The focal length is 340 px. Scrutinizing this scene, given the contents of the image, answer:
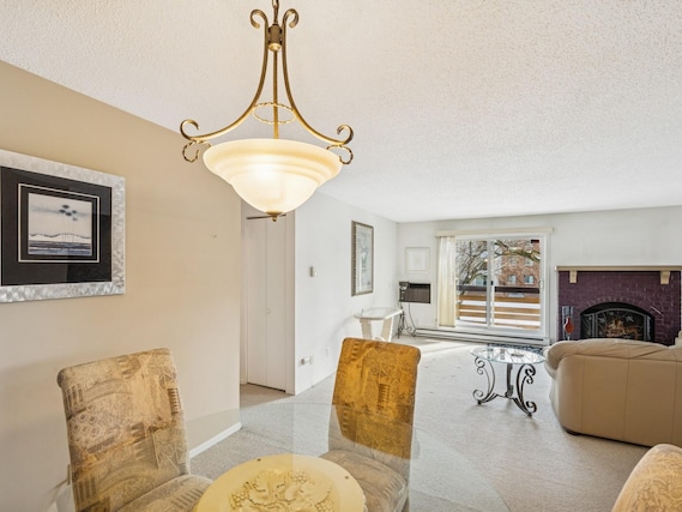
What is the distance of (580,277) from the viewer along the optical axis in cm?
558

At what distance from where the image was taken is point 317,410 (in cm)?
299

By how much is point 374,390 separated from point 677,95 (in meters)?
2.26

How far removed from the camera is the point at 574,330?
18.3 feet

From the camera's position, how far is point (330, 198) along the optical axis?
444 centimetres

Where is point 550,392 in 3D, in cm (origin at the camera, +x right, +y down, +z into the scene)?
(218, 142, 363)

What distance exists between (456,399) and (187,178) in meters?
3.34

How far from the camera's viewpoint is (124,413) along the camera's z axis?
4.82 feet

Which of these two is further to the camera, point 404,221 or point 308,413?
point 404,221

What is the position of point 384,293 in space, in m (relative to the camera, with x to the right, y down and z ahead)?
(0.80, 0.69, 6.39)

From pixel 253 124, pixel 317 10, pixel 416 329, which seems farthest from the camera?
pixel 416 329

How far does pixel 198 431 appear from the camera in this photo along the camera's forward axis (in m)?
2.55

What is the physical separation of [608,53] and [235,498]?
226 centimetres

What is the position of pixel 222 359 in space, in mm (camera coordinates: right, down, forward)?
(-954, 828, 2751)

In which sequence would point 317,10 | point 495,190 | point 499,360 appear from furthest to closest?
point 495,190 > point 499,360 > point 317,10

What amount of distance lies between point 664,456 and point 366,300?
478cm

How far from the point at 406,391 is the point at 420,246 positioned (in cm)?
529

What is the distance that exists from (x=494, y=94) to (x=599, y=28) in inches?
21.4

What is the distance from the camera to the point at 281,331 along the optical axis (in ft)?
12.8

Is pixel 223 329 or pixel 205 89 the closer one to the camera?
pixel 205 89

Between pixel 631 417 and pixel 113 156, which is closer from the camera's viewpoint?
pixel 113 156

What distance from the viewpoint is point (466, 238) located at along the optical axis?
652 cm

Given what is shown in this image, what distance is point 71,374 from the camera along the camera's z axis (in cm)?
135
